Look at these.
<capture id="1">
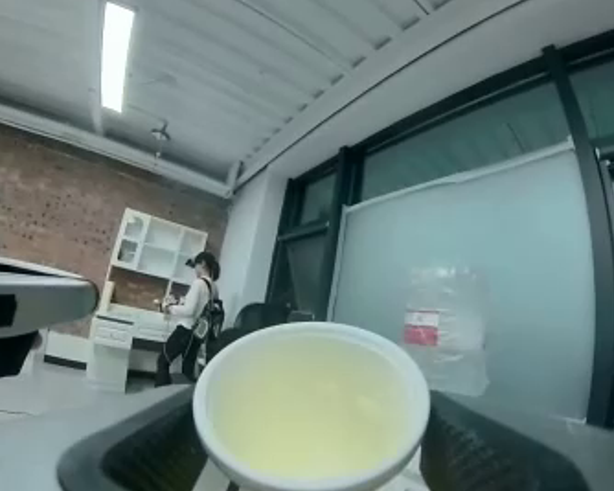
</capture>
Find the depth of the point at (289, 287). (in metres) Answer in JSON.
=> {"estimate_m": 2.75}
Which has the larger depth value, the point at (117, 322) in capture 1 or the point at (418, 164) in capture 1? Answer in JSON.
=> {"estimate": "point at (117, 322) in capture 1"}
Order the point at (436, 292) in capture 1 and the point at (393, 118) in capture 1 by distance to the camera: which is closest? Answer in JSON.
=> {"estimate": "point at (436, 292) in capture 1"}
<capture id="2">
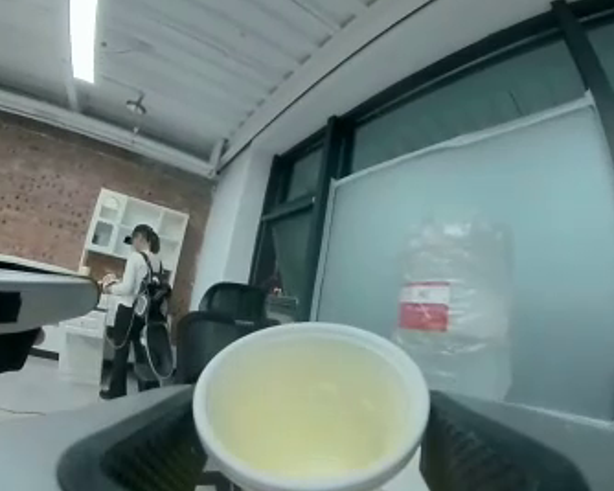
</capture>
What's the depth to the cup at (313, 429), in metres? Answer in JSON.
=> {"estimate_m": 0.09}
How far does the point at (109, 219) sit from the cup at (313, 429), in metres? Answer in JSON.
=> {"estimate_m": 3.20}
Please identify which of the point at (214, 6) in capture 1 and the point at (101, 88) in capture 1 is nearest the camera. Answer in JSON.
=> {"estimate": "point at (214, 6) in capture 1"}
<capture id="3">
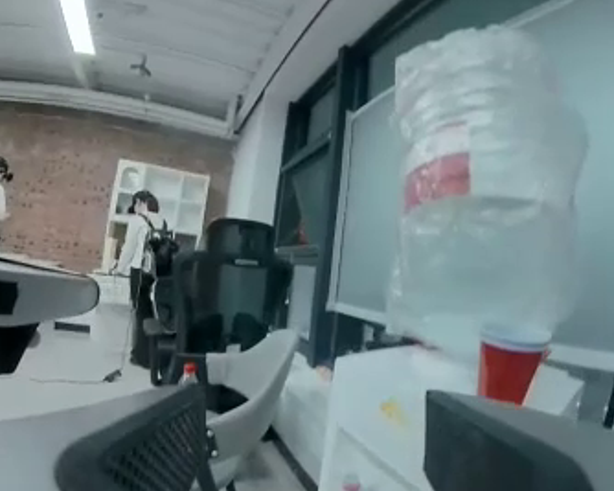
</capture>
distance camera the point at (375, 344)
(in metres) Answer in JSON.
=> {"estimate_m": 1.36}
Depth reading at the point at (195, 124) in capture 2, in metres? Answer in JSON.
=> {"estimate_m": 2.84}
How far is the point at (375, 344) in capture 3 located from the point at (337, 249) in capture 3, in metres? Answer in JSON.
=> {"estimate_m": 0.59}
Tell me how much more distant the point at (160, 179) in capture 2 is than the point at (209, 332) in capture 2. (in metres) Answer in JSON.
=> {"estimate_m": 2.01}
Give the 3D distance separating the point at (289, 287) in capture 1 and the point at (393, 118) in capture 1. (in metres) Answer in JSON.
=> {"estimate_m": 1.79}
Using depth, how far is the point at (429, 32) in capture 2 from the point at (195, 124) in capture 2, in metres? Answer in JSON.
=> {"estimate_m": 2.48}
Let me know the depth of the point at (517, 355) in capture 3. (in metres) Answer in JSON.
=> {"estimate_m": 0.20}
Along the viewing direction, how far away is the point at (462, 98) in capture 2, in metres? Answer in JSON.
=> {"estimate_m": 1.36}
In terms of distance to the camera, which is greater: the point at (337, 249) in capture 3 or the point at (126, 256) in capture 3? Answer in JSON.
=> {"estimate": "point at (126, 256) in capture 3"}
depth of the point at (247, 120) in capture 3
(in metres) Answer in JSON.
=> {"estimate_m": 2.98}
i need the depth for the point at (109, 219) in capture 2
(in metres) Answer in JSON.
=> {"estimate_m": 2.53}
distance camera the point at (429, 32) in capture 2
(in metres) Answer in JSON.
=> {"estimate_m": 1.23}
